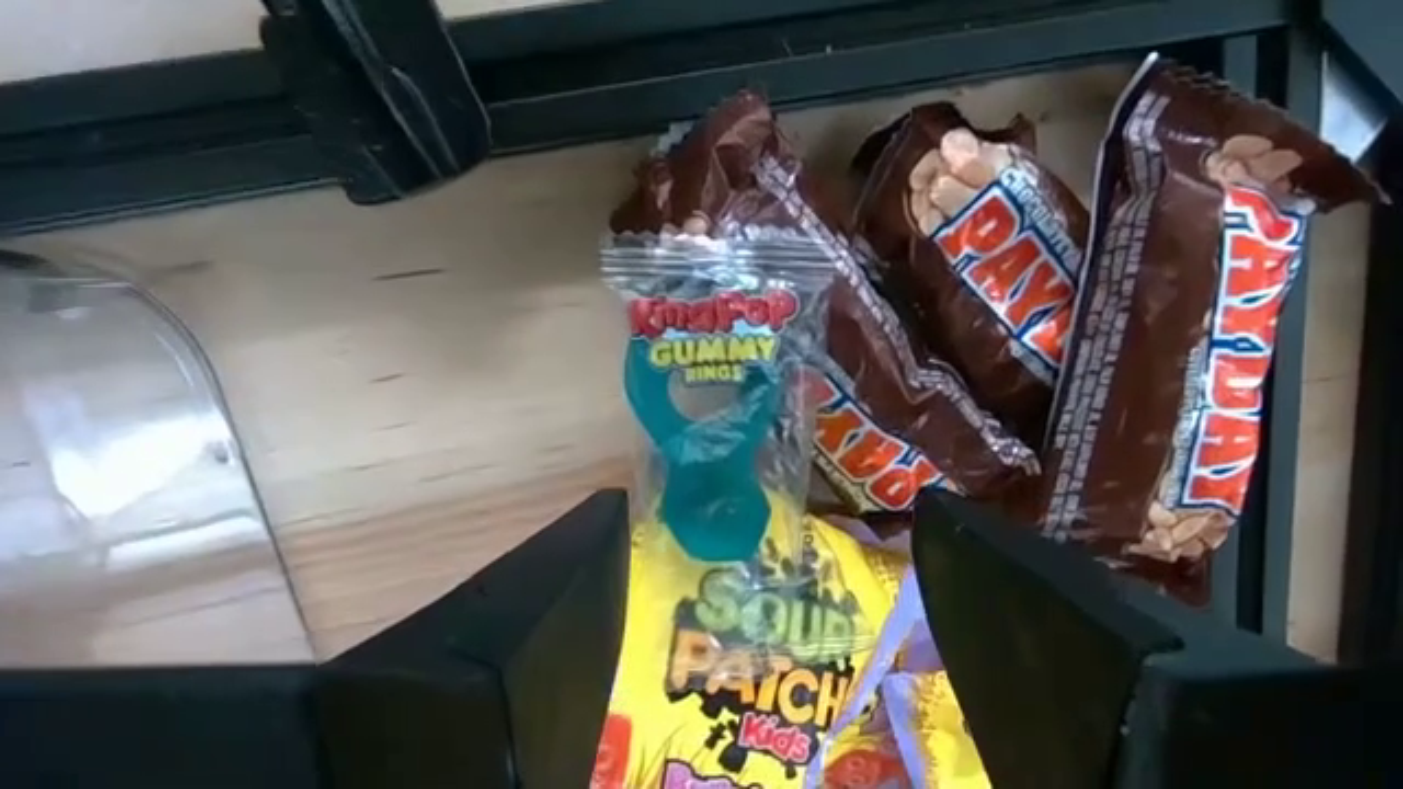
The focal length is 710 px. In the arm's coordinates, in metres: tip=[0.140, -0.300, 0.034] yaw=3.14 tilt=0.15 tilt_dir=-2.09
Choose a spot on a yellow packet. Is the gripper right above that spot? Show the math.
Yellow packet: at (746, 645)
Going straight down, the gripper lands at: (770, 483)
Offset right in the image ≈ -0.003 m
Offset up in the image ≈ -0.033 m
Image right, in the arm's axes = (cos(yaw), sin(yaw)) = (cos(3.14), sin(3.14)) = (-1.000, 0.002)
Image up, in the arm's axes = (-sin(yaw), cos(yaw)) = (-0.002, -1.000)
Move = offset right × image right + offset up × image up = -0.003 × (-1.000, 0.002) + (-0.033) × (-0.002, -1.000) = (0.003, 0.033) m
Target = tip + move = (0.140, -0.300) + (0.003, 0.033) = (0.143, -0.267) m
Distance to move = √(0.003² + 0.033²) = 0.033 m
Lined up (within 0.02 m)? 0.033 ≥ 0.02, so no
